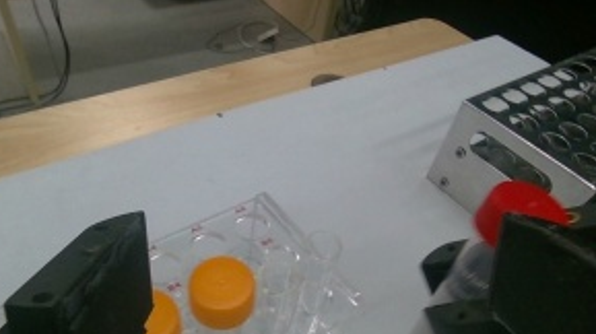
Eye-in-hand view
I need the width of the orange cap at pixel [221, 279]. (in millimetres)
About 19 millimetres
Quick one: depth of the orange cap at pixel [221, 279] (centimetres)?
About 13.7 centimetres
